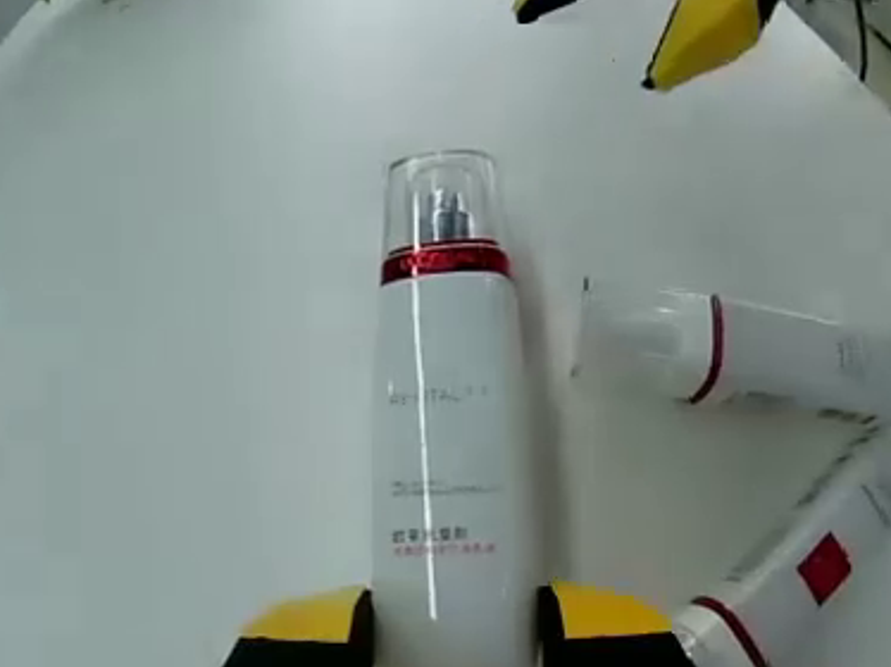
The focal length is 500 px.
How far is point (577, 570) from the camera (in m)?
0.135
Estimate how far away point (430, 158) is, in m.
0.148
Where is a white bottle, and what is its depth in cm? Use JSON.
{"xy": [453, 525], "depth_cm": 10.6}
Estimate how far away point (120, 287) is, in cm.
20.0
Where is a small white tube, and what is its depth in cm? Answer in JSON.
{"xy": [687, 346], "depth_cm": 13.0}
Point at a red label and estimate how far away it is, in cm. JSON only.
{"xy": [823, 568], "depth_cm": 9.5}
